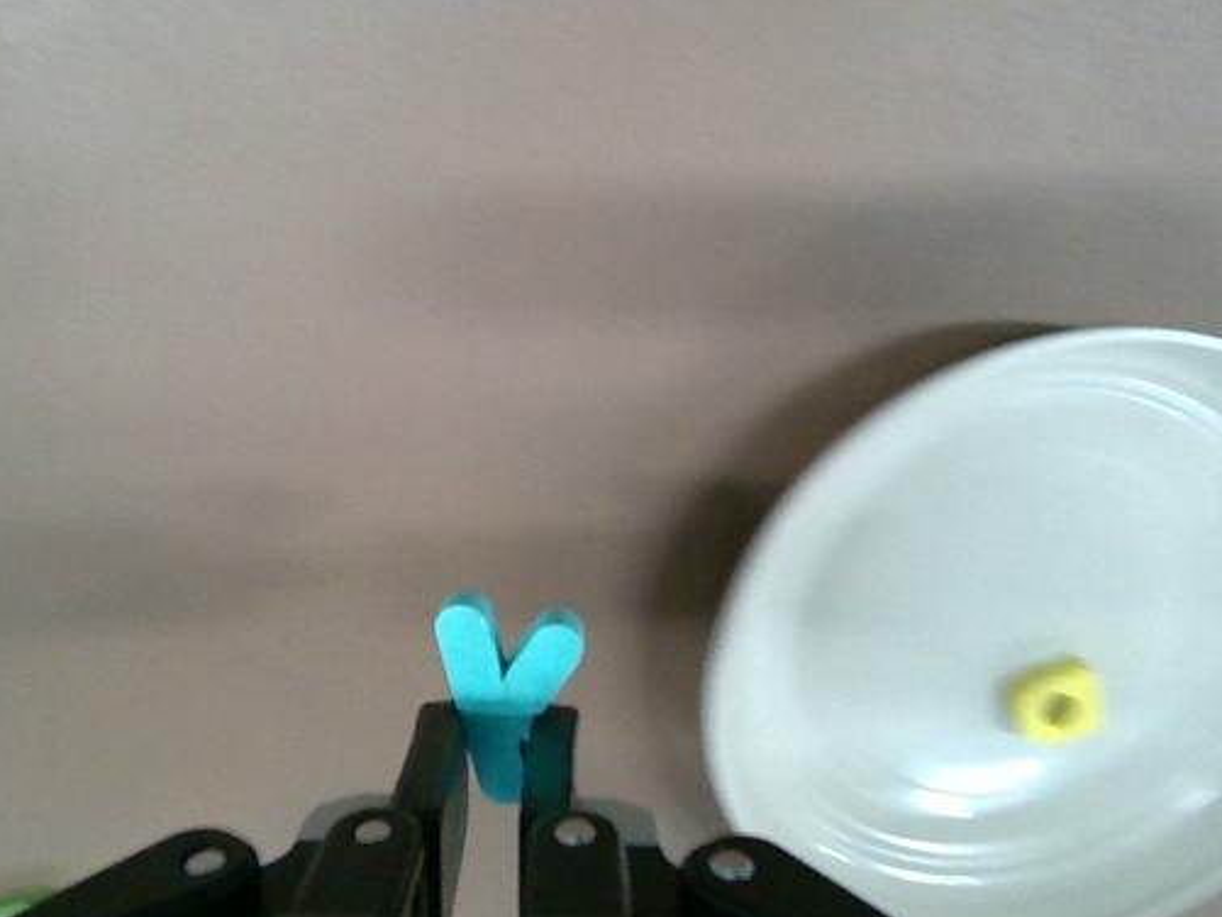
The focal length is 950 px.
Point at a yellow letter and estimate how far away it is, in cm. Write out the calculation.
Pixel: (1054, 698)
Edge pixels: (1006, 699), (1103, 699)
Apparent span = 1103 - 1006 = 97 px
Actual span ≈ 2.8 cm
Distance = focal length × actual span / apparent span = 950 × 2.8 / 97 = 27.4 cm
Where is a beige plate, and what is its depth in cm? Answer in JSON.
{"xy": [925, 562], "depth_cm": 26.4}
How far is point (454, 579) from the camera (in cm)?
26.3
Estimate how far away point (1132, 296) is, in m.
0.251
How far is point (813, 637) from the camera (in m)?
0.267
